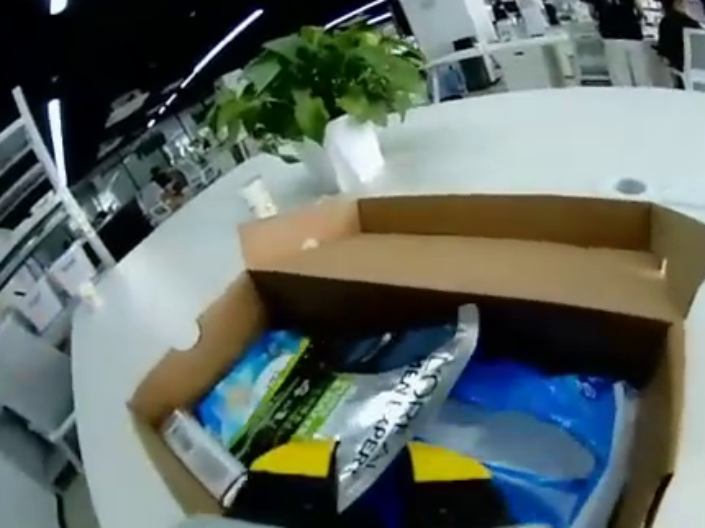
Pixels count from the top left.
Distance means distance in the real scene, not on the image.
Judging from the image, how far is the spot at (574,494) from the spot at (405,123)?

Somewhere around 94.4 cm.

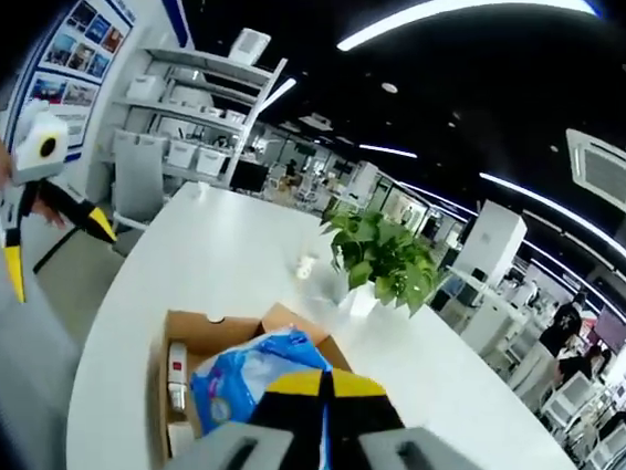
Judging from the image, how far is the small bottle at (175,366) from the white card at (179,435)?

Somewhere around 12.4 cm.

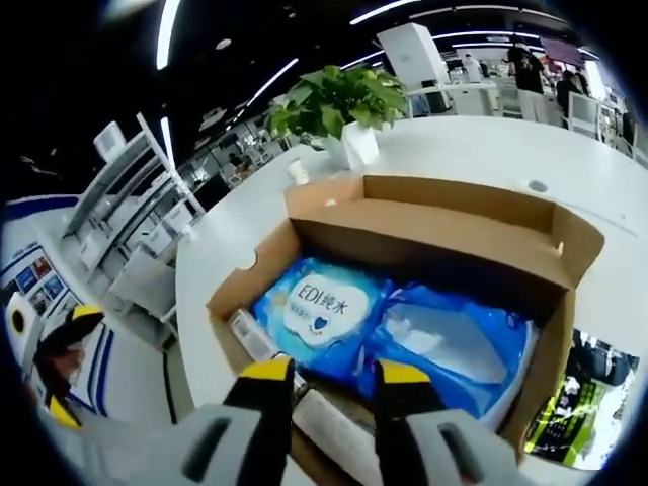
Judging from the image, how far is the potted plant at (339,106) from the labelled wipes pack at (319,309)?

Somewhere around 45.0 cm.

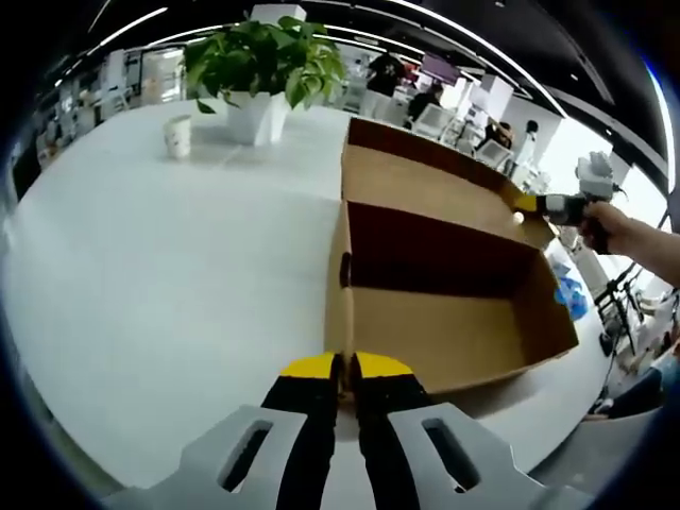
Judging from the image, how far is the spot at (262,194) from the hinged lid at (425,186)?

Somewhere around 23.5 cm.

